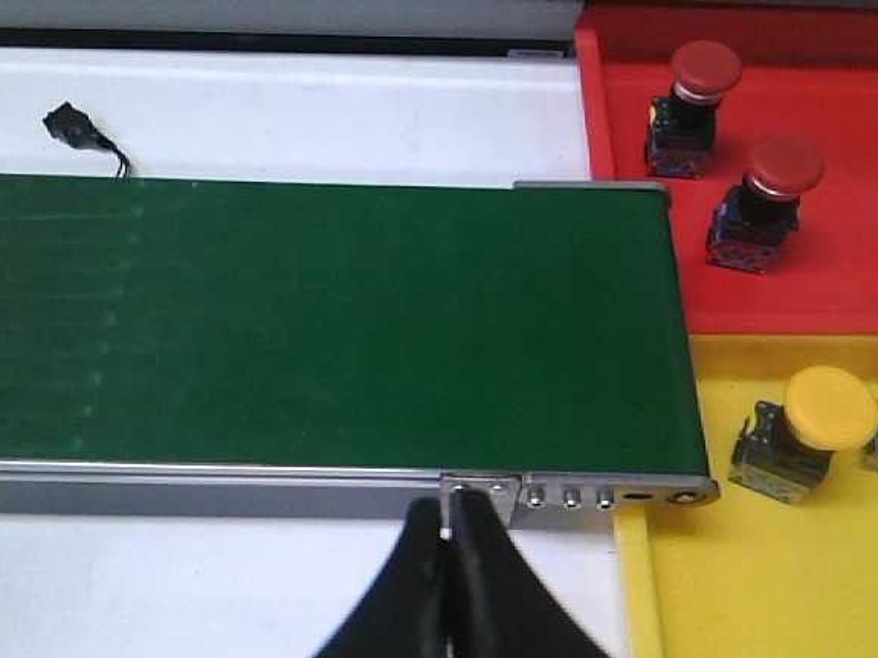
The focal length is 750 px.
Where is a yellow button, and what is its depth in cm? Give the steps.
Position in the image: (831, 408)
Opposite edges: (785, 408), (877, 408)
Span in the image = 877 - 785 = 92 px
Physical span: about 3.6 cm
Depth = focal length * physical span / span in the image = 750 * 3.6 / 92 = 29.3 cm
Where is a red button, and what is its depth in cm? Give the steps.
Position in the image: (704, 64)
Opposite edges: (672, 67), (741, 67)
Span in the image = 741 - 672 = 69 px
Physical span: about 3.6 cm
Depth = focal length * physical span / span in the image = 750 * 3.6 / 69 = 39.1 cm
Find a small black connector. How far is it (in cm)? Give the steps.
Position in the image: (71, 125)
Opposite edges: (49, 113), (128, 161)
Span in the image = sqrt((128 - 49)^2 + (161 - 113)^2) = 92 px
Physical span: about 5.9 cm
Depth = focal length * physical span / span in the image = 750 * 5.9 / 92 = 48.1 cm
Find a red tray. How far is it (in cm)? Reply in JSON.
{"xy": [840, 77], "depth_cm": 50.5}
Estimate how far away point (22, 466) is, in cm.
30.2
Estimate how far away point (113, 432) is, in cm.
30.8
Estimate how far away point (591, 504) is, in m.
0.311
